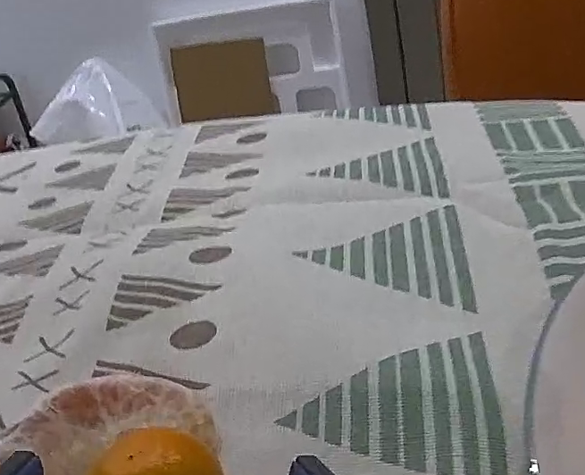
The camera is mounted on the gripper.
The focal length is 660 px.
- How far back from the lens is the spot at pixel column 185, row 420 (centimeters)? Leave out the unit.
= 20.5
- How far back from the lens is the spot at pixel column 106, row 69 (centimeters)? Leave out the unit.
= 157.5
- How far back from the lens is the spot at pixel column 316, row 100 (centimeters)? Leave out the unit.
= 164.5
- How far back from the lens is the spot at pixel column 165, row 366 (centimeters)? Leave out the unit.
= 23.9
